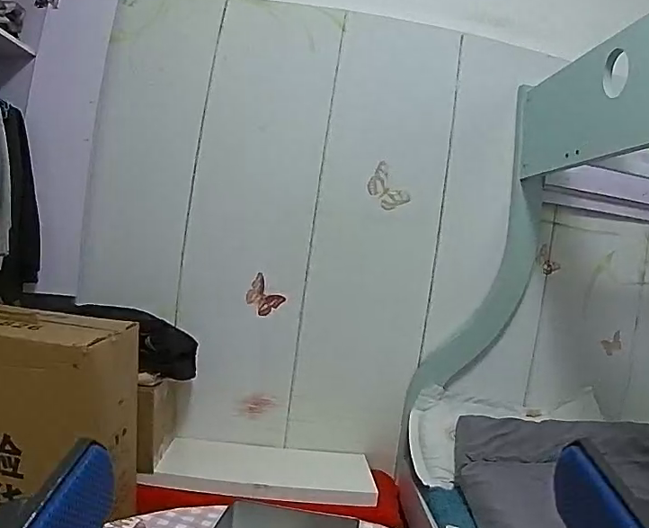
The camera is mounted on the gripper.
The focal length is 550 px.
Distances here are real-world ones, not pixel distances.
Prompt: Quick check: how far is pixel (x=489, y=139) from pixel (x=143, y=349)?
Response: 4.1 ft.

Prompt: How far does pixel (x=200, y=84) lie from the point of view of this shot?
Response: 5.6 ft.

Prompt: For this photo, is pixel (x=489, y=139) or pixel (x=143, y=349) closer to the camera?
Response: Pixel (x=143, y=349).

Prompt: Does pixel (x=12, y=257) or pixel (x=377, y=38) sit farther from the camera?
Response: Pixel (x=377, y=38).

Prompt: Let me know the depth of pixel (x=377, y=115).
Response: 5.7 ft.

Prompt: Any idea how far pixel (x=377, y=38) is from pixel (x=12, y=257)?
Response: 4.4 ft.

Prompt: 8 ft: is pixel (x=358, y=460) farther than that from the camera? (Y/N)
Response: N.

